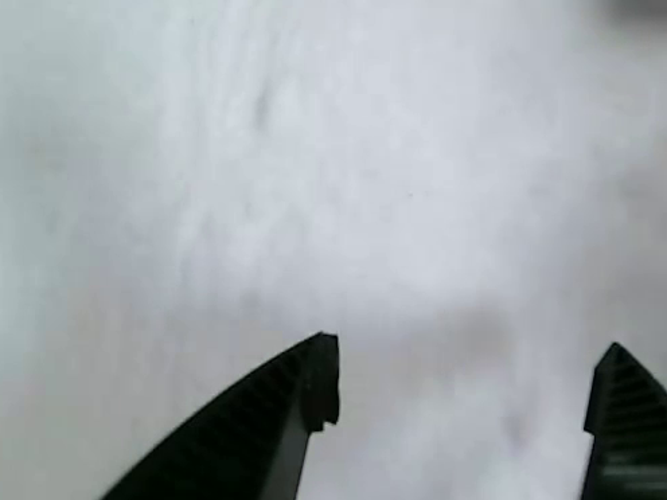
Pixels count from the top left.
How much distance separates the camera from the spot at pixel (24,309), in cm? The depth is 16.9 cm.
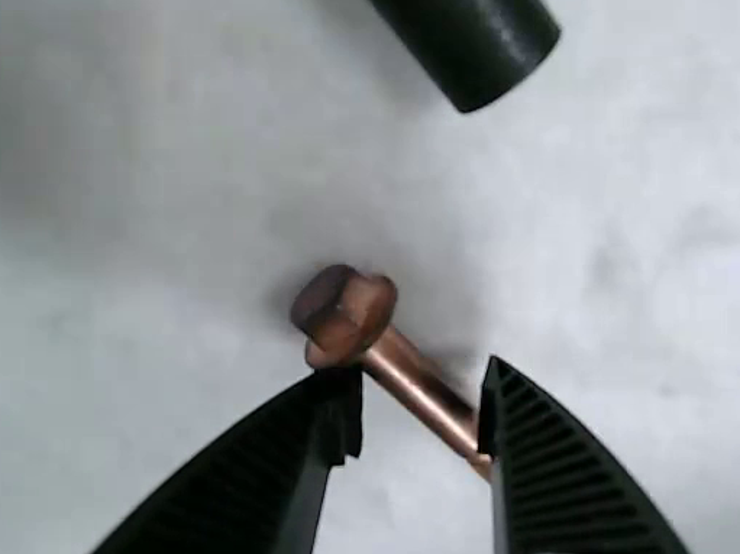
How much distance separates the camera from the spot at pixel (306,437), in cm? The depth is 10.8 cm.
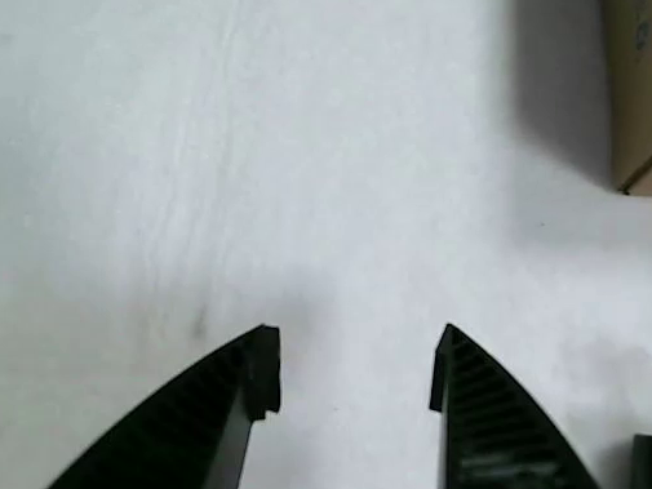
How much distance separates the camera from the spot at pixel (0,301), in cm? The depth is 18.2 cm.
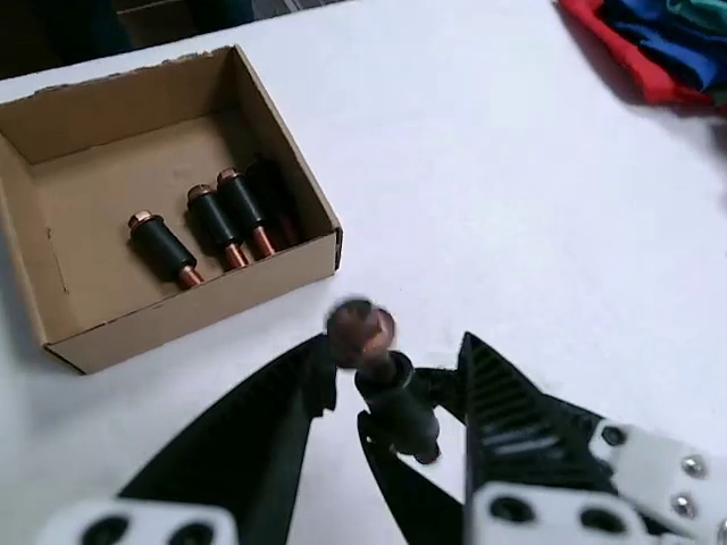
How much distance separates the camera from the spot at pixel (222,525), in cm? The depth is 7.2 cm.
